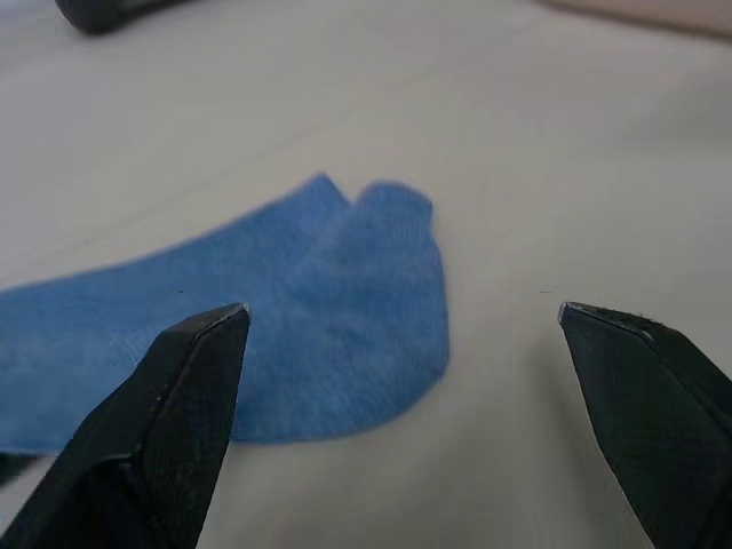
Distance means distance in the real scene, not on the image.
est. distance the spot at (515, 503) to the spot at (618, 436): 2.9 centimeters.
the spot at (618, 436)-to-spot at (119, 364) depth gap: 4.9 centimeters.
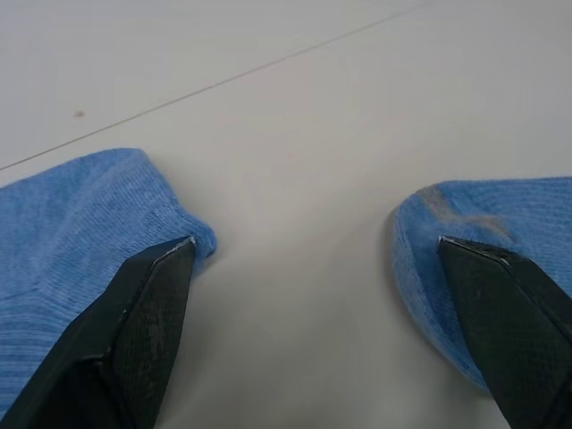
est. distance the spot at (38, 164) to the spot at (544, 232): 18.4 centimeters.
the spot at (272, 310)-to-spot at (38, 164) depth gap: 3.4 centimeters.
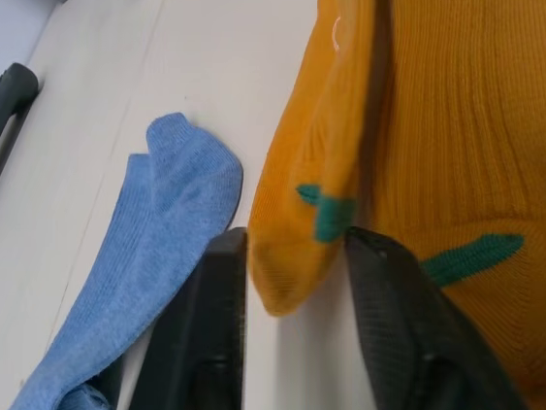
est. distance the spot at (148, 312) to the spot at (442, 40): 14.8 centimeters.
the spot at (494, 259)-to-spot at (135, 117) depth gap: 18.2 centimeters.
